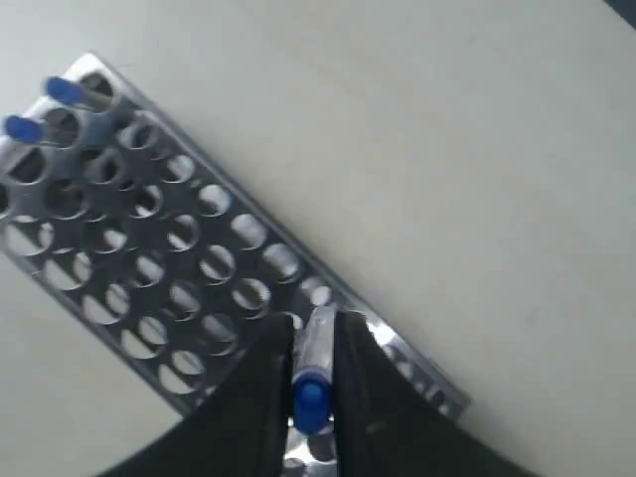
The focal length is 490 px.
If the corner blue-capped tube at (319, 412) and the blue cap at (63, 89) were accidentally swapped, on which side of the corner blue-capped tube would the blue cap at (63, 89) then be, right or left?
Right
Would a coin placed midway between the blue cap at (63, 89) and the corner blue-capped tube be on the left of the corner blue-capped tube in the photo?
Yes
